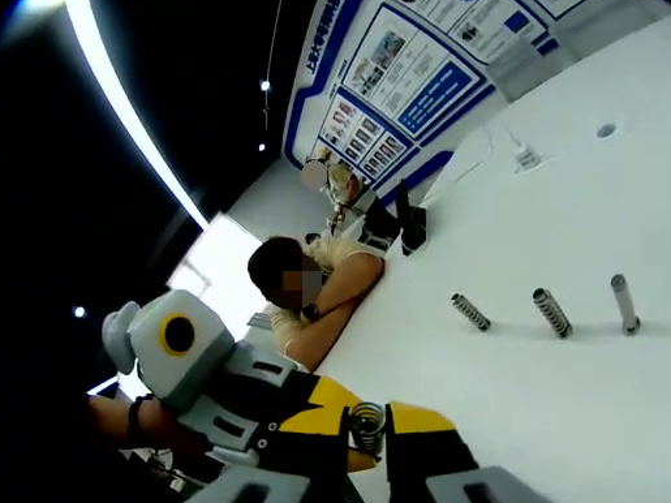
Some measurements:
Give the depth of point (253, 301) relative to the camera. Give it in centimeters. ~437.4 centimeters
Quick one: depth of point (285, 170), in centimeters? ~502.5 centimeters
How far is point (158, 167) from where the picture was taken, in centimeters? ~215.1 centimeters
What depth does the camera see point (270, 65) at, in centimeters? ~285.1 centimeters
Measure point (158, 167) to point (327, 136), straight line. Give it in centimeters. ~231.2 centimeters
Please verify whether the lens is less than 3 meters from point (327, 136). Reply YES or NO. NO
